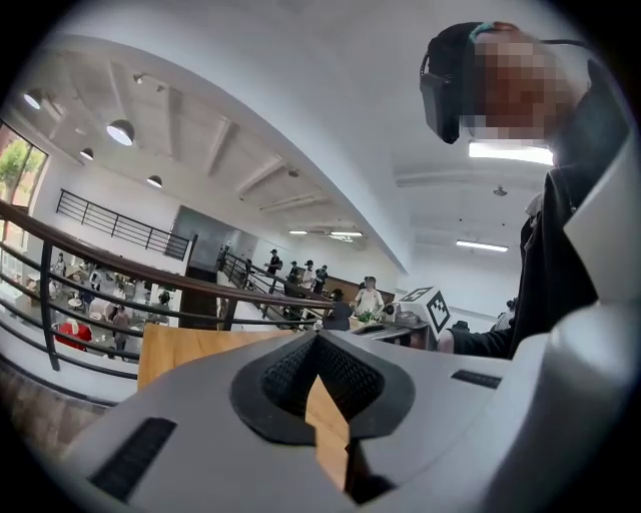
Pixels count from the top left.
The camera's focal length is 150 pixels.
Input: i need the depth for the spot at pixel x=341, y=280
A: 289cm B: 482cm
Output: B
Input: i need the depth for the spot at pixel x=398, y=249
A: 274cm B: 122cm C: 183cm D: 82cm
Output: A
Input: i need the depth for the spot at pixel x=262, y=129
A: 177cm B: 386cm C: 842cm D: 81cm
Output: D
